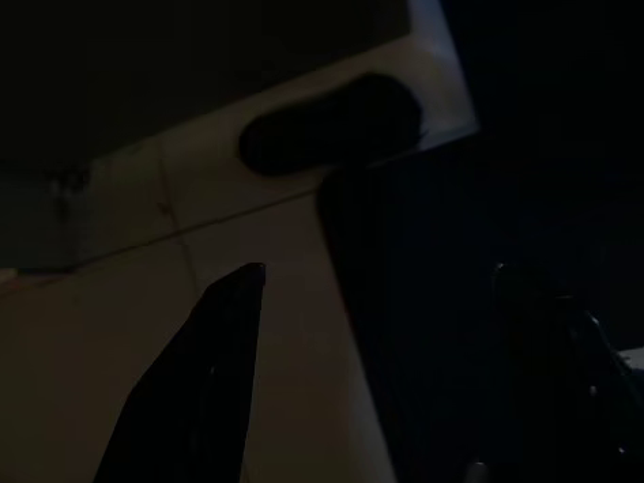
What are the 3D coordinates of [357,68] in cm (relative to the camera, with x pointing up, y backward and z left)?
(20.1, -63.7, -4.1)

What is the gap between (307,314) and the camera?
2.158 ft

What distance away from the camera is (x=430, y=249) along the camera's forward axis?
623 millimetres

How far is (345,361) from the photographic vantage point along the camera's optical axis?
2.124ft

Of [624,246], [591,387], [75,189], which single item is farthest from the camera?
[75,189]

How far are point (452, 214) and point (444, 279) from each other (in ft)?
0.244

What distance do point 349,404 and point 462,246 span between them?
8.85 inches

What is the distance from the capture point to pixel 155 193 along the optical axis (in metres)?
0.704

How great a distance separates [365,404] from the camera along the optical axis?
0.643 m

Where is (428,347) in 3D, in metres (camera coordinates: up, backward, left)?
(-0.121, -0.624, -0.120)

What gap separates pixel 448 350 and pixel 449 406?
0.062 m

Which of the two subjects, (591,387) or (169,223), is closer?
(591,387)

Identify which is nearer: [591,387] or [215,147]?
[591,387]

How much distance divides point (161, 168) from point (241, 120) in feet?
0.400

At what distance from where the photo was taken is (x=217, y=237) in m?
0.685

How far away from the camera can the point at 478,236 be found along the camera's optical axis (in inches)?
24.05

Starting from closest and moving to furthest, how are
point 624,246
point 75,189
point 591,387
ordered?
1. point 591,387
2. point 624,246
3. point 75,189

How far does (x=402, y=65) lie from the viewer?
0.630 m

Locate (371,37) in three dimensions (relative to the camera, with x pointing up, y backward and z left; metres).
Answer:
(0.225, -0.600, -0.054)

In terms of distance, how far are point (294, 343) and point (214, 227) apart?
0.172m

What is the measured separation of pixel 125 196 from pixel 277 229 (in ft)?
0.676

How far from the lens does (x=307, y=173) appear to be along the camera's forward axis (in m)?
0.656

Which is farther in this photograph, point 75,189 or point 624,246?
point 75,189
